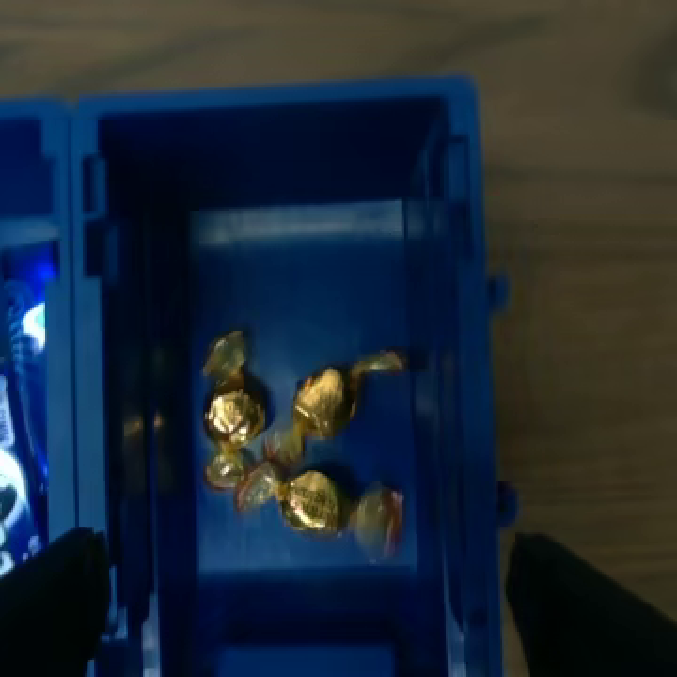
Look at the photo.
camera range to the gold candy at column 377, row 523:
22.1 cm
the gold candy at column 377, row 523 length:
2.6 cm
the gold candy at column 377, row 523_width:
1.8 cm
